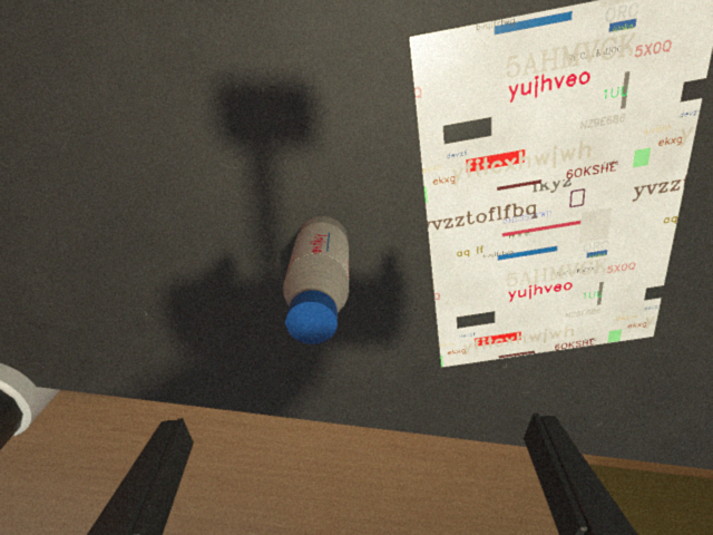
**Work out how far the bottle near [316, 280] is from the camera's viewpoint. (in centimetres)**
About 24.9 cm from the camera.

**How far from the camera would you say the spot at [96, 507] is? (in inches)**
It's roughly 61.0 in from the lens.

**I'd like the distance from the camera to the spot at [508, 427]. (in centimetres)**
45.5 cm or so.

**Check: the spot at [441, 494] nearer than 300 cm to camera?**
Yes.

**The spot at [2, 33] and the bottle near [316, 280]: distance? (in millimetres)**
About 272 mm.

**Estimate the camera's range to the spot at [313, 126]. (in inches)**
The depth is 12.0 in.

